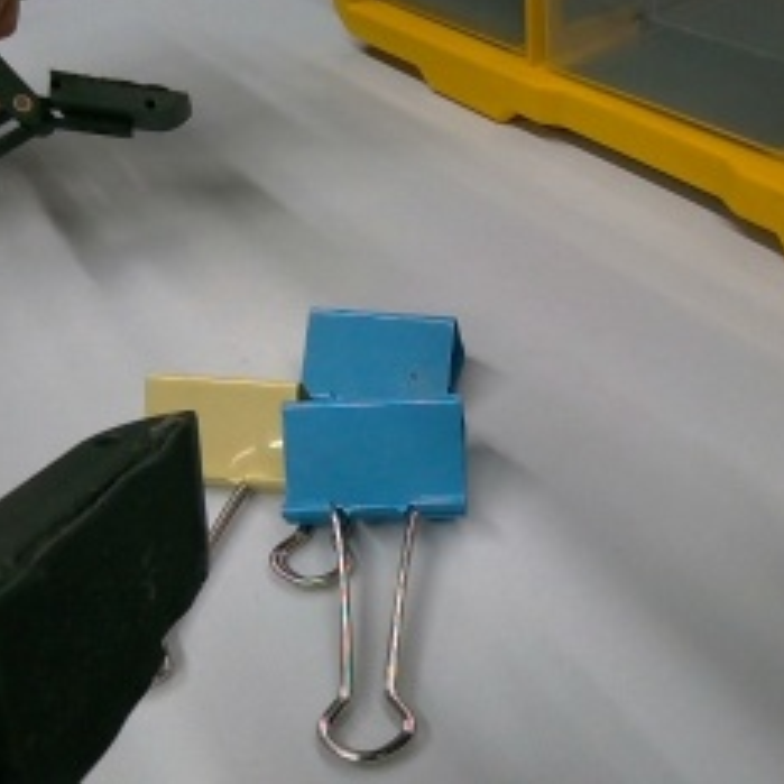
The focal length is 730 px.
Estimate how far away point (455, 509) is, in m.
0.167
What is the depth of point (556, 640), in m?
0.152
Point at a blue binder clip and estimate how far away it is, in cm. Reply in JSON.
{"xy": [375, 455], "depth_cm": 16.7}
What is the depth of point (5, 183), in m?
0.311
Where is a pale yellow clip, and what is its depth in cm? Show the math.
Position in the image: (237, 405)
Opposite edges: (213, 482), (223, 378)
Apparent span = √((223 - 213)² + (482 - 378)²) = 104 px
Real span ≈ 2.6 cm
Depth = focal length · real span / apparent span = 730 · 2.6 / 104 = 18.2 cm
